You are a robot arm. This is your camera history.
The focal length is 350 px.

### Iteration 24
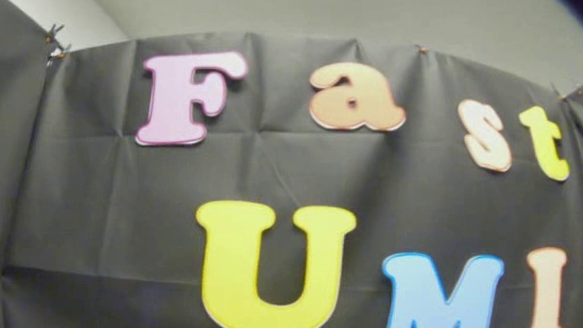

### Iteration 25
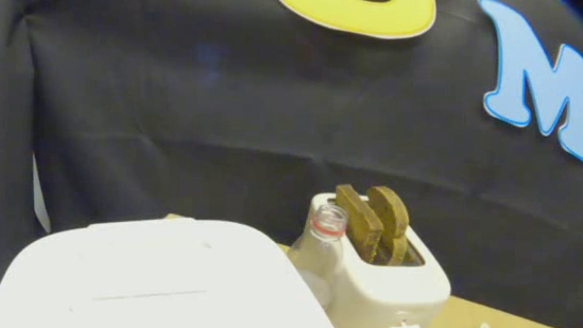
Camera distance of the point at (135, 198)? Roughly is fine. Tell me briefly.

Depth: 0.67 m.

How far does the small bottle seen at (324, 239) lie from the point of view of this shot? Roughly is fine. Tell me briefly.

Approximately 0.33 m.

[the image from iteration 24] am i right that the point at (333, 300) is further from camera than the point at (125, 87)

no

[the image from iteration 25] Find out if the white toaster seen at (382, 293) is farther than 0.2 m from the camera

yes

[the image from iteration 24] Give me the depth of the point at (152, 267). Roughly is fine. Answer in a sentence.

The point at (152, 267) sits about 0.69 m away.

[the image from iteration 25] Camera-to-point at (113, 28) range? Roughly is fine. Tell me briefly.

Maybe 0.58 m.

